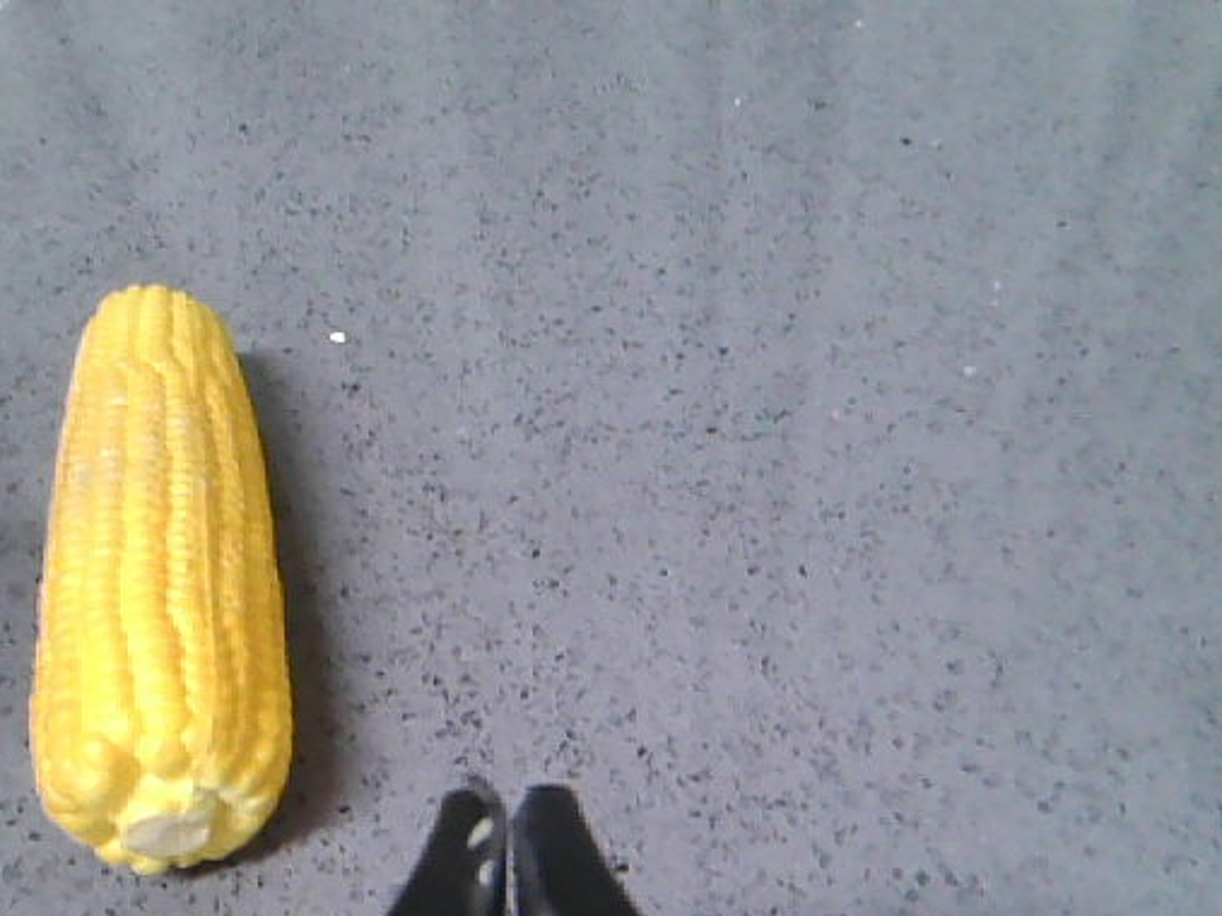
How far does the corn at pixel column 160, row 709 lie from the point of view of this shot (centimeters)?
It's about 21.9 cm away.
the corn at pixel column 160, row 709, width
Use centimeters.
Just about 4.8 cm.
